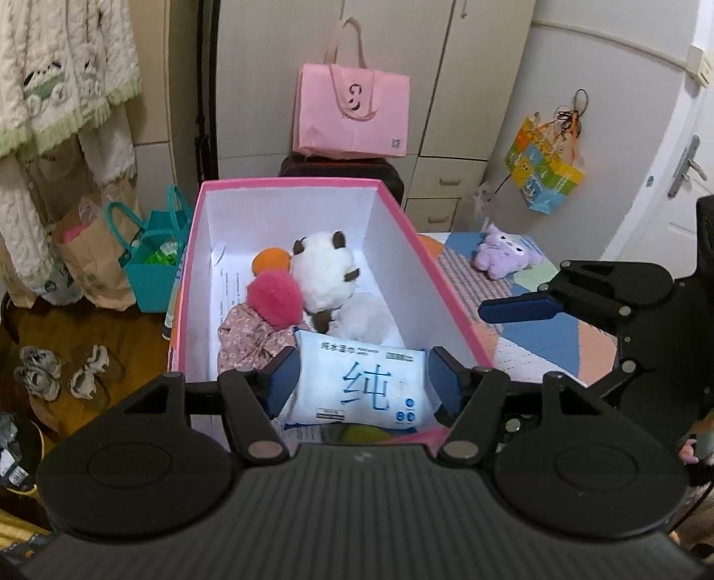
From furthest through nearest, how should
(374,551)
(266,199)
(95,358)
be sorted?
(95,358), (266,199), (374,551)

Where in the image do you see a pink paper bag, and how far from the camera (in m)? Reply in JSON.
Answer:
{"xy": [355, 116], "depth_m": 0.843}

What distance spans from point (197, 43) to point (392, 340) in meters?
1.15

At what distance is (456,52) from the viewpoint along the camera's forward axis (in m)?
0.88

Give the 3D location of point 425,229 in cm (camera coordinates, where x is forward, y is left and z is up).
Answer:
(141.5, -27.8, 19.8)

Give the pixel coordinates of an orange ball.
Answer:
(270, 261)

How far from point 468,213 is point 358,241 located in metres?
1.01

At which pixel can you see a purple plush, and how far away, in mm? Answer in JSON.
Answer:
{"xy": [502, 257], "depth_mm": 441}

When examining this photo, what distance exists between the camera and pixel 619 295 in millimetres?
147

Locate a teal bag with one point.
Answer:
[154,263]

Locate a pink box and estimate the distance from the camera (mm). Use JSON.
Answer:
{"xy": [418, 297], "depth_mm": 308}

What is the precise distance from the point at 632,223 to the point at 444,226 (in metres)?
0.83

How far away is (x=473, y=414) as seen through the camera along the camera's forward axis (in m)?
0.07

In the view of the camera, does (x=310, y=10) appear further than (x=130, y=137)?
No

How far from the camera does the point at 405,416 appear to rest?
0.25 meters

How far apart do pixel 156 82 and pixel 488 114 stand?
3.807 ft

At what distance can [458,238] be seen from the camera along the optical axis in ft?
1.69

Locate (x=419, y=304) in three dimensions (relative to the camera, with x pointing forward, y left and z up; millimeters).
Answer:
(306, -55, -27)

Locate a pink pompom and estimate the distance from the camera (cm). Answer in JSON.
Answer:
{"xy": [275, 297], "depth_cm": 29.3}

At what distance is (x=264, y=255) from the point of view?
0.35 meters

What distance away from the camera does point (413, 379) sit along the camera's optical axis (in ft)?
0.89

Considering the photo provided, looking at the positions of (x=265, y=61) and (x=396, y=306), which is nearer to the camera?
(x=396, y=306)

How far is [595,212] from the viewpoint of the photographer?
78.4 cm
